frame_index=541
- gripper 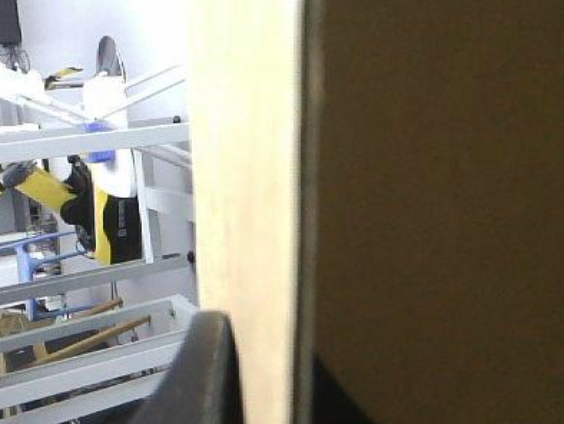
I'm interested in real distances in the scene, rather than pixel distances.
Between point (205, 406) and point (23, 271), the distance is 395 cm.
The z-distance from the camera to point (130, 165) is 292 cm.
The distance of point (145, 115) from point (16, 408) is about 135 cm.
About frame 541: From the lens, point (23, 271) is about 377 cm away.
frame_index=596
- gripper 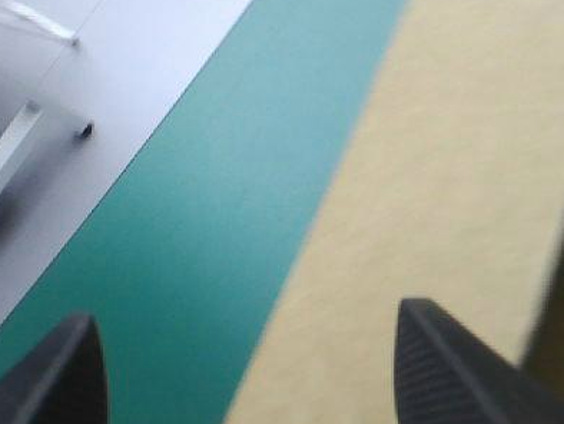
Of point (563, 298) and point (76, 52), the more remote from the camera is point (76, 52).
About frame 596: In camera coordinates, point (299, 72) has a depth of 59 cm.
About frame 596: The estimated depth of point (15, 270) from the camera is 195 cm.
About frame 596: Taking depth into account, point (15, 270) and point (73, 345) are 199 cm apart.
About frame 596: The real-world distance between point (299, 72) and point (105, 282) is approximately 25 cm.
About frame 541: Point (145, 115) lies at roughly 278 cm from the camera.
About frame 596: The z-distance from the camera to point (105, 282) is 62 cm.
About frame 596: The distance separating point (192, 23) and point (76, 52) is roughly 50 cm.
